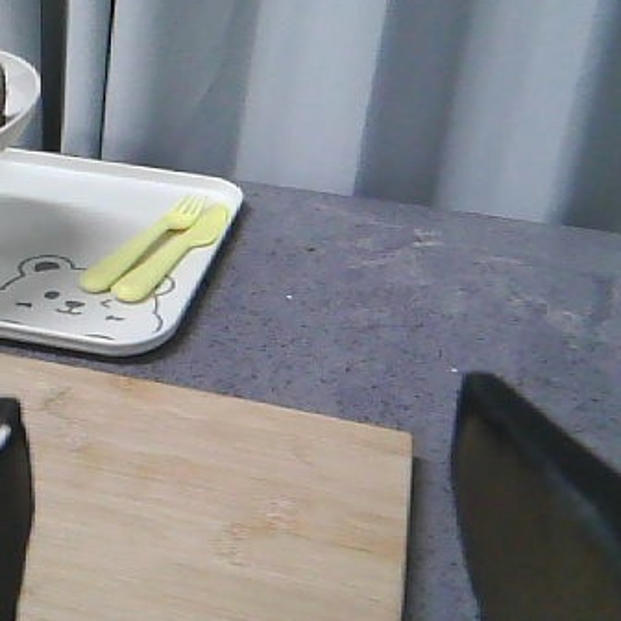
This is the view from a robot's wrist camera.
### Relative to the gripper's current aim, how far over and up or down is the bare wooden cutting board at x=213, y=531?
left by 0.5 in; down by 7.2 in

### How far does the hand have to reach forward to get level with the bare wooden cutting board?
about 8.0 in

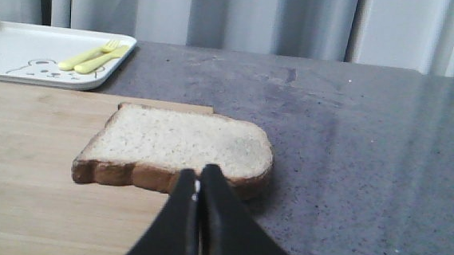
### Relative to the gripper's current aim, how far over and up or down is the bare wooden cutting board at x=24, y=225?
left by 4.0 in; down by 3.3 in

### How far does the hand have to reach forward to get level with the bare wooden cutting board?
about 3.4 in

